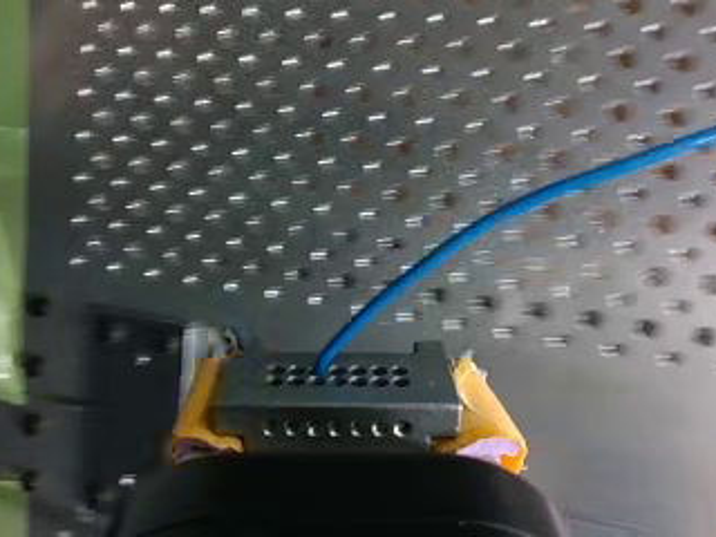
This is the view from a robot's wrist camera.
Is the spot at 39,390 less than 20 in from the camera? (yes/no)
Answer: Yes.
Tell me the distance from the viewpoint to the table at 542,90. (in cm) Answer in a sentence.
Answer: The camera sees the table at 542,90 at a depth of 26.7 cm.
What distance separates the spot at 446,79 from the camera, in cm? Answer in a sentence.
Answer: The distance from the camera to the spot at 446,79 is 27.6 cm.
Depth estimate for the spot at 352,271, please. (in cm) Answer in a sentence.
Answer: Along the camera's viewing axis, the spot at 352,271 is 28.8 cm out.
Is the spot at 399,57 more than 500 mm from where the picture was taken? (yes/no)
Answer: No.
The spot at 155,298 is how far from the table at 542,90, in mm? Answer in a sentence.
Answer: As the crow flies, the table at 542,90 to the spot at 155,298 is 190 mm.
